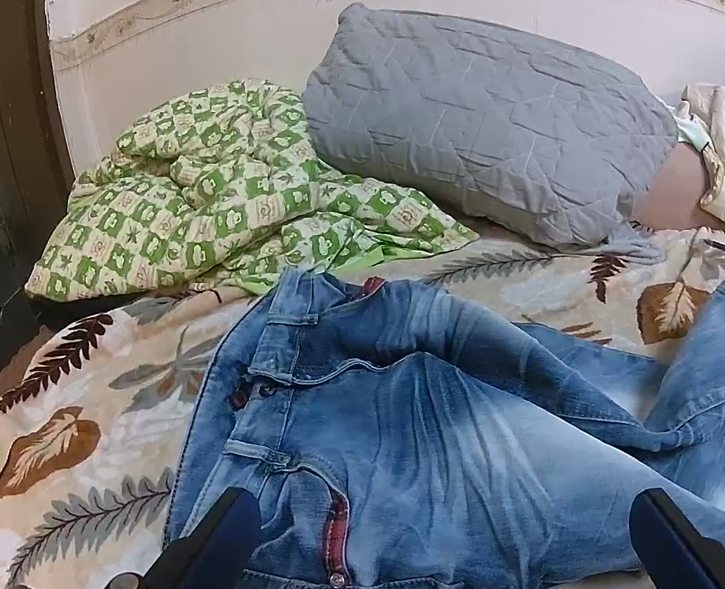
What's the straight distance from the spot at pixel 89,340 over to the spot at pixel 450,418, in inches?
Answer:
It's about 18.2in.
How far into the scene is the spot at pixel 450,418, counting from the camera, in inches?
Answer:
Approximately 11.5in.
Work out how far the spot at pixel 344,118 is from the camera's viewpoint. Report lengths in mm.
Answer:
I'd estimate 642mm.
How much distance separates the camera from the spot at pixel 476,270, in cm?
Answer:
It's about 54.4cm away.
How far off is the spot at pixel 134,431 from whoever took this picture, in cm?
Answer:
Around 36.5cm.
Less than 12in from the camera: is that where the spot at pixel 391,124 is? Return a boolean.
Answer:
false
